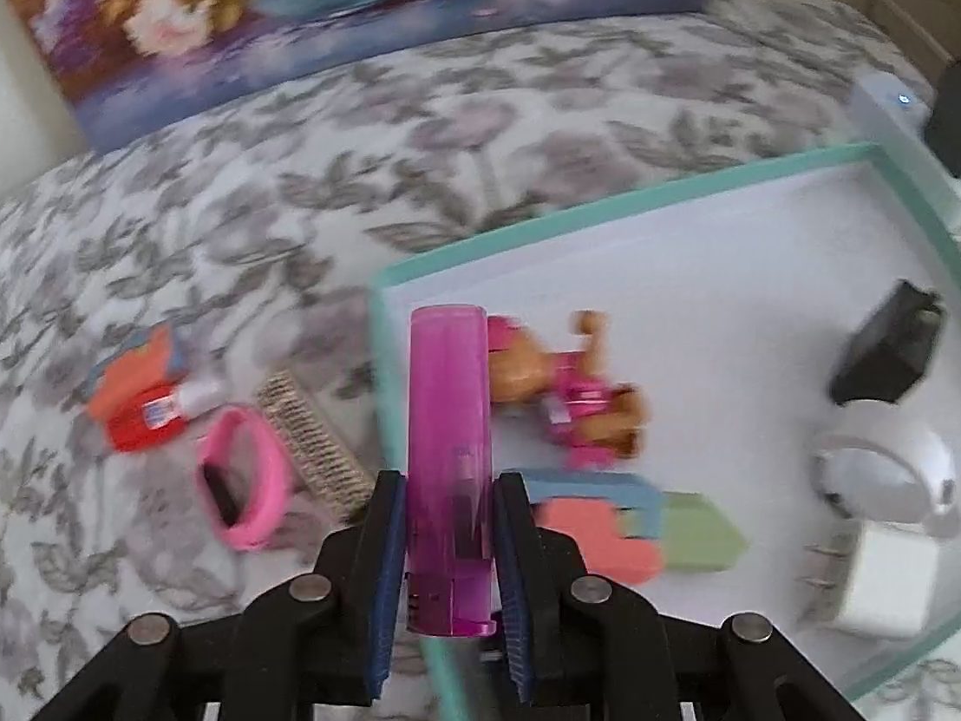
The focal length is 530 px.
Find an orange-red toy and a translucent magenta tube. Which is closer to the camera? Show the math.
Orange-red toy: at (598, 418), depth ≈ 18.9 cm
Translucent magenta tube: at (449, 383), depth ≈ 12.5 cm
Comparison: 12.5 < 18.9
Closer: translucent magenta tube
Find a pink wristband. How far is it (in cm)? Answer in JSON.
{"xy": [247, 532], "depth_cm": 20.7}
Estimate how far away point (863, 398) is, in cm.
16.9
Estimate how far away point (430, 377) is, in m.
0.13
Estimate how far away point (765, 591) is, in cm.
16.3
